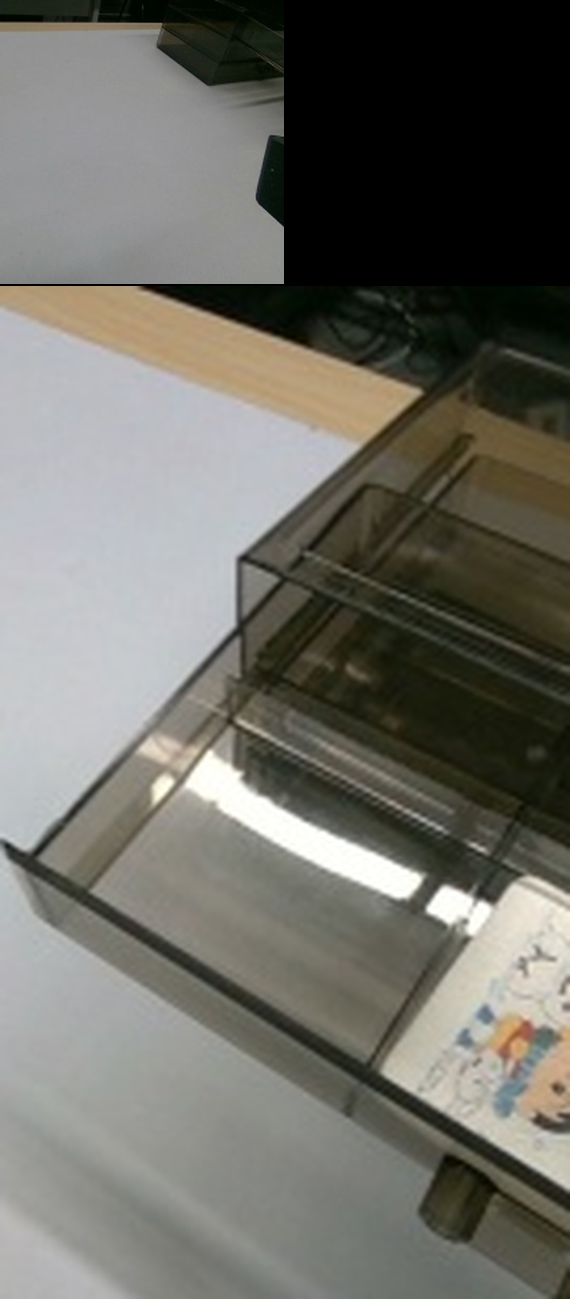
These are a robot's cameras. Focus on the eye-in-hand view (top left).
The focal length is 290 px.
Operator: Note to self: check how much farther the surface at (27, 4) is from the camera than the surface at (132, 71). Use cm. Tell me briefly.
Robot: That's about 121.8 centimetres.
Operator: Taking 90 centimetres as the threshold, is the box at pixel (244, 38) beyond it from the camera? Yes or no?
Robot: No
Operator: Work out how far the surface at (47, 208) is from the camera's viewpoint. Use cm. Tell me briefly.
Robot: 20.2 centimetres.
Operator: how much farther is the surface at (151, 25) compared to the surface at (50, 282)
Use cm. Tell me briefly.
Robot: 44.1 centimetres.
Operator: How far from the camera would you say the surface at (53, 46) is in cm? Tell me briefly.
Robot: Roughly 41.4 centimetres.
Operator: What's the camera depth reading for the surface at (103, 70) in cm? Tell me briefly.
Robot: Depth: 39.4 centimetres.
